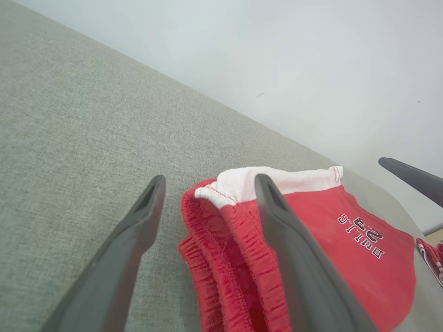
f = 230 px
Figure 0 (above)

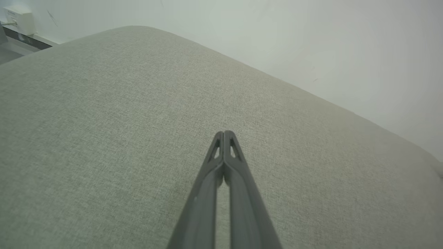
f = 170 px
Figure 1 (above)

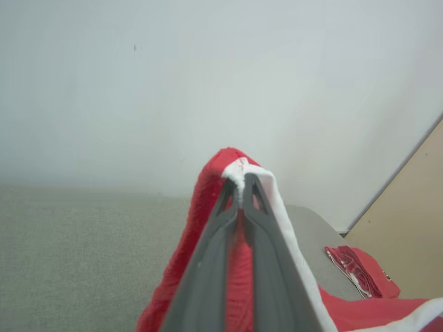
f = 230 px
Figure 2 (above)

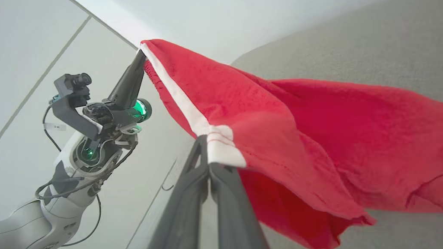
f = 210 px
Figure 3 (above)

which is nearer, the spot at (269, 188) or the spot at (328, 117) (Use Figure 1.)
the spot at (269, 188)
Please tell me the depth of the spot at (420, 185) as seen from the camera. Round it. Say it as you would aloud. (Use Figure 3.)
twenty centimetres
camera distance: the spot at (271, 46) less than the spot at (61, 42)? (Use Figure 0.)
no
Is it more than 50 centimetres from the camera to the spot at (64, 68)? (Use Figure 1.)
no
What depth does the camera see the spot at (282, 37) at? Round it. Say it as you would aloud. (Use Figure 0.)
forty-seven centimetres
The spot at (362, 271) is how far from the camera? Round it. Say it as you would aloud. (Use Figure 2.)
fifty-two centimetres
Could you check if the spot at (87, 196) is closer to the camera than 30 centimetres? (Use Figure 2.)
no
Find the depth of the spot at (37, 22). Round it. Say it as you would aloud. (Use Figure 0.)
twenty-four centimetres
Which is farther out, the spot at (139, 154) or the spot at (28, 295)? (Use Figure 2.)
the spot at (139, 154)
